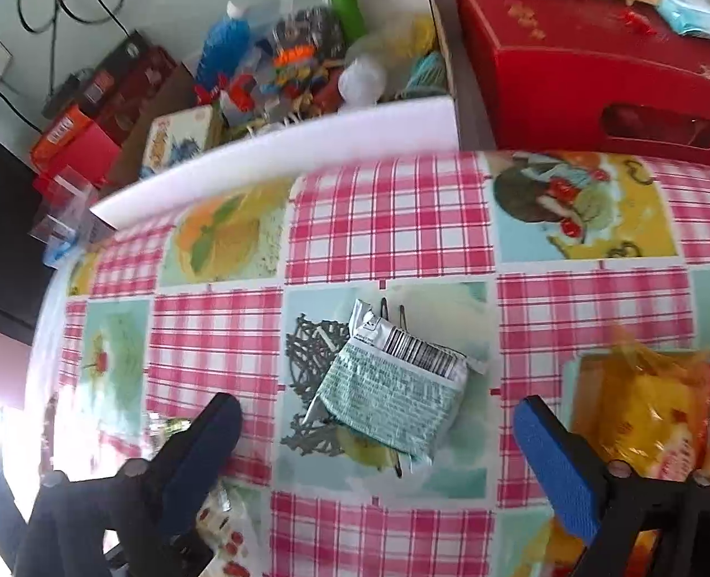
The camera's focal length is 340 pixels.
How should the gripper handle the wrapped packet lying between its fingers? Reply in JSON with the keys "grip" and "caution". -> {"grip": "close the fingers gently on opposite sides of the packet", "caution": "avoid squeezing hard, as the contents could be crushed or the wrapper torn"}
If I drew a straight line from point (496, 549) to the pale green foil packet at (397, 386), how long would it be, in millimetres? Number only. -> 104
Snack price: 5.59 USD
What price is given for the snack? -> 5.59 USD
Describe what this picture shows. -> A gripper is poised over a table with a pink checked, fruit-patterned cloth, where a small wrapped packet lies near an open box of assorted items and a red case or box.
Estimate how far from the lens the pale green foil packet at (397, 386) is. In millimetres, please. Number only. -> 146
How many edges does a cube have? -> A cube has 12 edges.
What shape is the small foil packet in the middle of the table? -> It is roughly rectangular, with crimped ends.
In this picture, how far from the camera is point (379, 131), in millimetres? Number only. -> 214
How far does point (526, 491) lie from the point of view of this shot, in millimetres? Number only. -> 131
